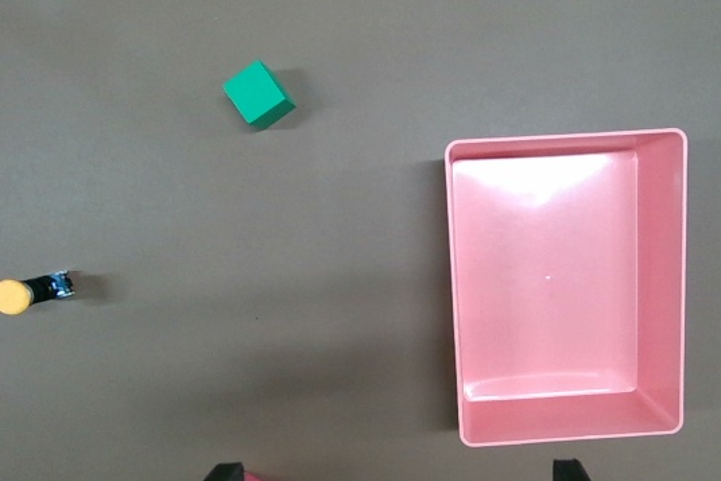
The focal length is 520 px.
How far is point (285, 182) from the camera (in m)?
0.609
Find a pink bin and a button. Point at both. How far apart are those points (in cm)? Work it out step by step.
Pink bin: pixel (659, 276), depth ≈ 57.8 cm
Button: pixel (26, 293), depth ≈ 52.6 cm
Offset in the image plane ≈ 66.6 cm
Depth offset = 57.8 - 52.6 = 5.2 cm
Total distance = sqrt(offset in the image plane^2 + depth offset^2) = sqrt(66.6^2 + 5.2^2) = 66.8 cm
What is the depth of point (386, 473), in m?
0.670
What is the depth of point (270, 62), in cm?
58.7
